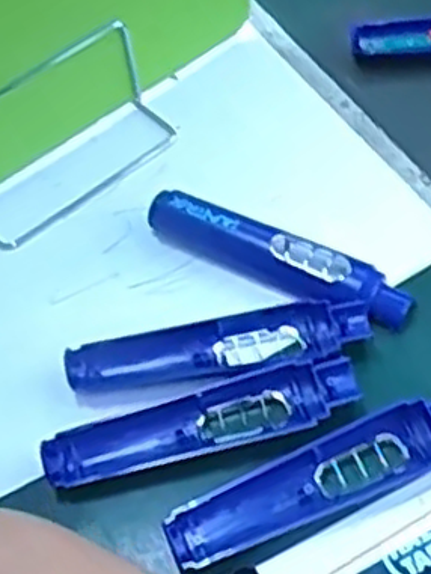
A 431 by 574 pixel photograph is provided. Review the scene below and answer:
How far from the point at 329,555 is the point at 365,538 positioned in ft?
0.067

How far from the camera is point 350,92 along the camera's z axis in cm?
68.6

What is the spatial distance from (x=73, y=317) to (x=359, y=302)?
174 mm

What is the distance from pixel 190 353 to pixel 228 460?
0.233ft

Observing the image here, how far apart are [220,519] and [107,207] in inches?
9.23

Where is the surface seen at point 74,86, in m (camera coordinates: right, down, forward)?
(-0.094, -0.134, 0.627)

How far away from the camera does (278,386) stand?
0.517 meters

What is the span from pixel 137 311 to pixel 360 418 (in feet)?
0.512

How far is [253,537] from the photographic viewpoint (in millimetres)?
478

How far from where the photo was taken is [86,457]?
20.04 inches

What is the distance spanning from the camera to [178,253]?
1.940ft

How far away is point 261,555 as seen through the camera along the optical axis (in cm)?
46.7

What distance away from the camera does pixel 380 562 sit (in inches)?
17.99

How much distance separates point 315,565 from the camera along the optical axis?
46.5 centimetres

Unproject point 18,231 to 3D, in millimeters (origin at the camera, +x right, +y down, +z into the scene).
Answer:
(-129, -37, 618)

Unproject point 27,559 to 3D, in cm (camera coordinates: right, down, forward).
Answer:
(-7.5, 11.0, 37.4)

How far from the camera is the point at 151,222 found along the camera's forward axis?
1.966 ft

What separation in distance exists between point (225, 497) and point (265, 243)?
162mm
